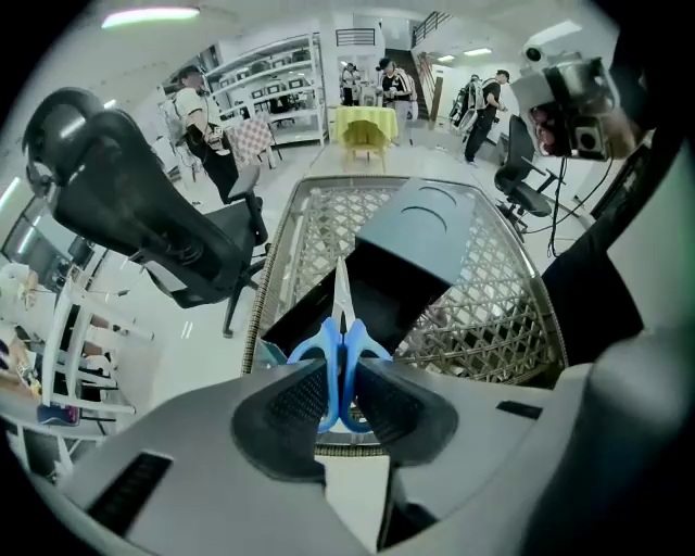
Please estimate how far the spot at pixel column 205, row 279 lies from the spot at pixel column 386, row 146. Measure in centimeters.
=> Estimated: 194.1 centimetres.
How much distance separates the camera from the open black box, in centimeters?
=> 26.7 centimetres.
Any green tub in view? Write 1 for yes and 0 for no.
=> 0
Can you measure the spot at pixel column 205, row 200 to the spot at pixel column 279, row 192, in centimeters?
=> Roughly 122.3 centimetres in a straight line.
